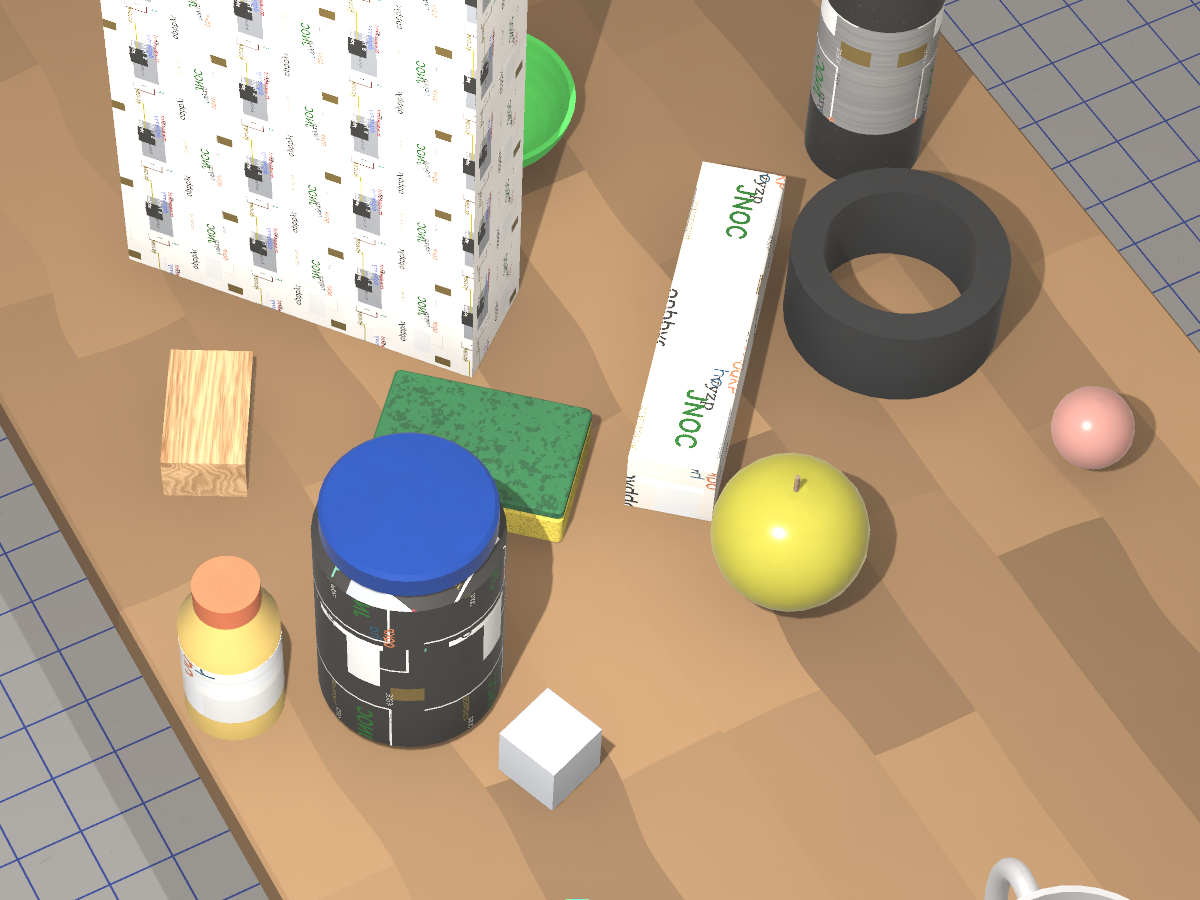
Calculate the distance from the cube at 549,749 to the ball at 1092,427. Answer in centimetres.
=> 31 centimetres
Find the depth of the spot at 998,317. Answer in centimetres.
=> 173 centimetres
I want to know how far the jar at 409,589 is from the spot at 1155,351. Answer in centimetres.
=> 45 centimetres
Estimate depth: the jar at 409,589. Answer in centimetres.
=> 150 centimetres
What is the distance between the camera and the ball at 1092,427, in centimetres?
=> 168 centimetres
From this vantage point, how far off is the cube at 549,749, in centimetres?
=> 157 centimetres
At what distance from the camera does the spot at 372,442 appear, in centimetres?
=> 154 centimetres
